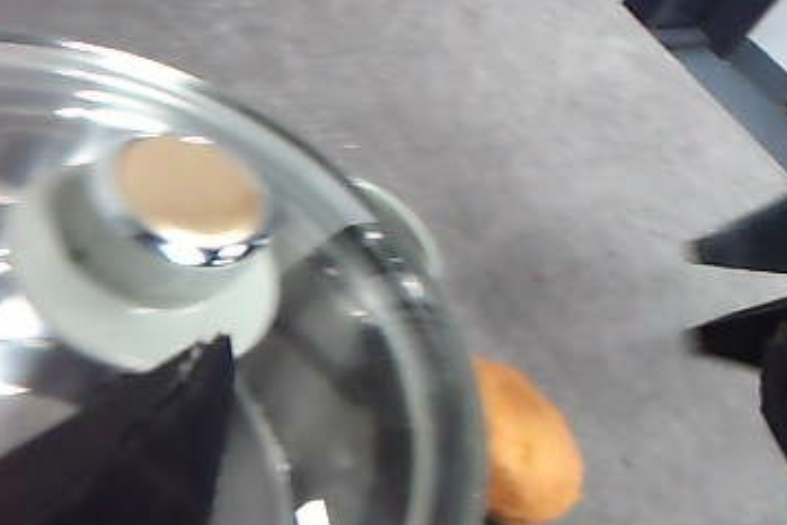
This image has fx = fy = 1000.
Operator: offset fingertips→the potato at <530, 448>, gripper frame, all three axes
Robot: Right by 0.014 m, down by 0.227 m and forward by 0.288 m.
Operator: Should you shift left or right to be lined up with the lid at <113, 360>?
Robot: Left.
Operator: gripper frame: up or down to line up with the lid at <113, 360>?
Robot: Down.
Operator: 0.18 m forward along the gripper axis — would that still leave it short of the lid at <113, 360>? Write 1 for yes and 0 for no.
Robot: 0
